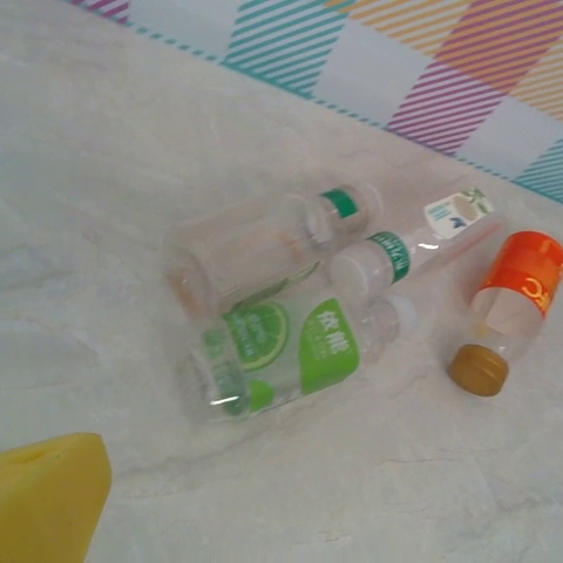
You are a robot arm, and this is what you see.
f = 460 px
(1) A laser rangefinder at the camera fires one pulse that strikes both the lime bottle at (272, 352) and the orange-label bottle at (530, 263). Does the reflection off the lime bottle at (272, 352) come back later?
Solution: No.
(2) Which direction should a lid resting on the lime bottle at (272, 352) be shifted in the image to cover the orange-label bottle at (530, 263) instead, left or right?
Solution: Right.
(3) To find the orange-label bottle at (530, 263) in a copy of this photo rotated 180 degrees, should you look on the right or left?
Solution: Left.
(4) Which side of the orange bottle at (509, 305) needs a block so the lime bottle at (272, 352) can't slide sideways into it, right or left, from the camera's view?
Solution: Left.
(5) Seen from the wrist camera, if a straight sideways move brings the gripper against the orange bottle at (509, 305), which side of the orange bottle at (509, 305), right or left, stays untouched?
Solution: Right.
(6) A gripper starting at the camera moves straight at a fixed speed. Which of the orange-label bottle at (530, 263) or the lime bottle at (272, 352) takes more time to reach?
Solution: The orange-label bottle.
